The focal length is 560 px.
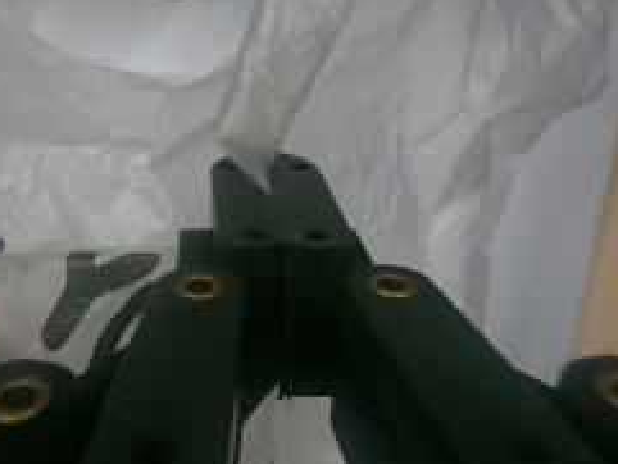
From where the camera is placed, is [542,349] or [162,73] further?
[162,73]

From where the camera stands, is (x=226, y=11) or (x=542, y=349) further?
(x=226, y=11)

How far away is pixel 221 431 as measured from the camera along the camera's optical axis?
0.177 ft

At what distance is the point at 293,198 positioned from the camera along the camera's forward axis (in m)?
0.101

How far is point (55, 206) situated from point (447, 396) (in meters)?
0.214

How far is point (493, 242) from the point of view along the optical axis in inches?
9.98

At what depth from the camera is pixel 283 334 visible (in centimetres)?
8.8

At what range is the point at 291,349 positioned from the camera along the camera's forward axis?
0.288ft

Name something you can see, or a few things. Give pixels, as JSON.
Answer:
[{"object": "plastic bag", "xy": [396, 73]}]

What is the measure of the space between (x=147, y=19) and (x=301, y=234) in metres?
0.267

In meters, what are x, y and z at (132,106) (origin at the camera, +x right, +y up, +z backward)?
(-0.088, 0.062, -0.265)

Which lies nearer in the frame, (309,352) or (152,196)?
(309,352)

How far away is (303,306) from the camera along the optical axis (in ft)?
0.286

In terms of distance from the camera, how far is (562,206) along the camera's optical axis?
0.264 m

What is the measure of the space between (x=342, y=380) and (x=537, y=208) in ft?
0.668

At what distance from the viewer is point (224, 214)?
0.095 m

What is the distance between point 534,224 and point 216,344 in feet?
0.728

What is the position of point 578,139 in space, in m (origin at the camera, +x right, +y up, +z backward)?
(0.124, 0.044, -0.281)
